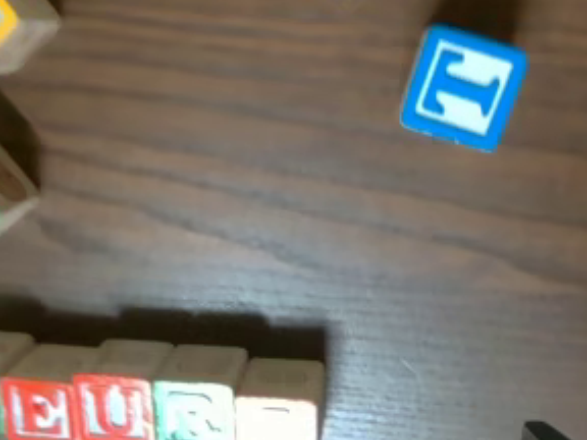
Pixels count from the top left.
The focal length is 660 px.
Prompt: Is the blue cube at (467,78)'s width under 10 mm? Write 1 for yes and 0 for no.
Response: 0

